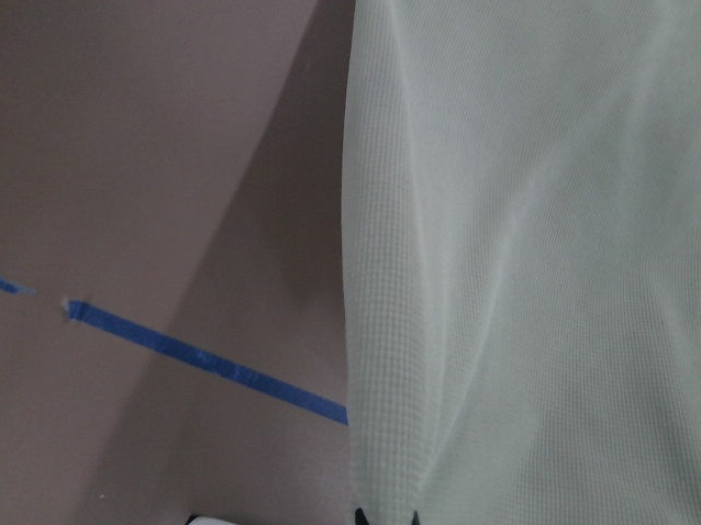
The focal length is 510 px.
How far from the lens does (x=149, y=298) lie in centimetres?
27.1

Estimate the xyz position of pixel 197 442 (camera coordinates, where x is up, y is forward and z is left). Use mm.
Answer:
(-100, 283, 85)

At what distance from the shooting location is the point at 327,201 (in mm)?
287

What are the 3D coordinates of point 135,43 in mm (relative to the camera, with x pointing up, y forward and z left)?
(112, 262, 110)

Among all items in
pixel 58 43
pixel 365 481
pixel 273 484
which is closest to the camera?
pixel 365 481

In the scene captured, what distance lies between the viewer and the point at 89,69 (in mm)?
259

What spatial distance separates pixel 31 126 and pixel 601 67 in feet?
1.037

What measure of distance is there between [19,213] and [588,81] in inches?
12.64

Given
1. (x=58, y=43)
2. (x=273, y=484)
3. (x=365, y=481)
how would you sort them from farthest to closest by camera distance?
1. (x=273, y=484)
2. (x=58, y=43)
3. (x=365, y=481)

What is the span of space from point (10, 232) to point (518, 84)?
0.281 meters

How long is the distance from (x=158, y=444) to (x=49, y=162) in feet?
0.522

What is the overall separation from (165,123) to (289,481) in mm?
211

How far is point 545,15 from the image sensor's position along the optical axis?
0.290 meters

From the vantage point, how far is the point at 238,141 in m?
0.276

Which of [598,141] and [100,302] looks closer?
[100,302]

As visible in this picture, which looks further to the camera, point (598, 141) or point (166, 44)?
point (598, 141)

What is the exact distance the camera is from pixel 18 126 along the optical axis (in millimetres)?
255

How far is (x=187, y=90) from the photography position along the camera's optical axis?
0.269m

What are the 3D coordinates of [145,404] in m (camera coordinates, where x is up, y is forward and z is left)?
(-0.077, 0.276, 0.111)

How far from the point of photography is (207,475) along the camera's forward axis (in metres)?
0.286

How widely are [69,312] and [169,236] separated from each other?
64mm

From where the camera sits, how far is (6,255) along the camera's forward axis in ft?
0.846

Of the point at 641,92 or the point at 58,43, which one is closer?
the point at 58,43
